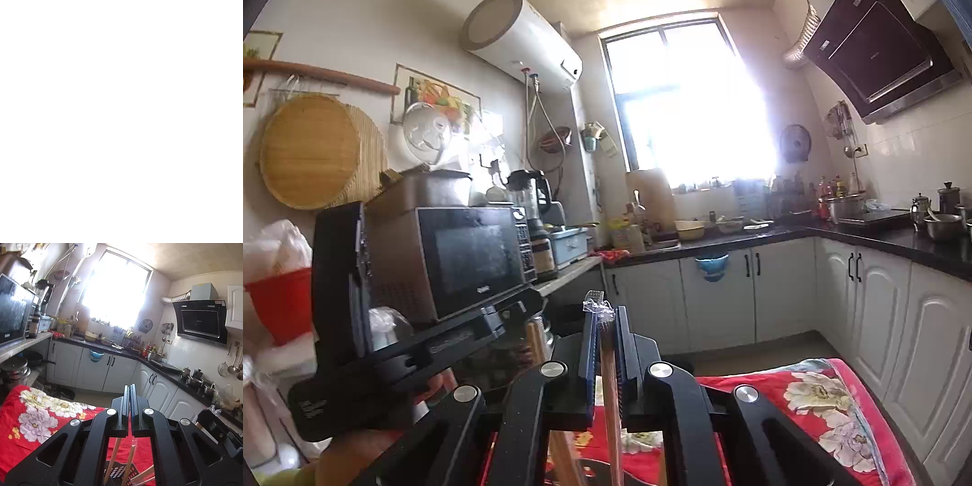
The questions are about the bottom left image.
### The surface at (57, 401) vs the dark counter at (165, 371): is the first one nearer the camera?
Yes.

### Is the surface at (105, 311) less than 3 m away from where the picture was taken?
Yes.

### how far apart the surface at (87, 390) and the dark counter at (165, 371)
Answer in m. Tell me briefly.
Approximately 1.11 m.

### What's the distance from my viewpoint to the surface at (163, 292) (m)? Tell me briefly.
2.08 m, roughly.

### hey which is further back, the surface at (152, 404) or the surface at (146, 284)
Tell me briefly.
I'd go with the surface at (146, 284).

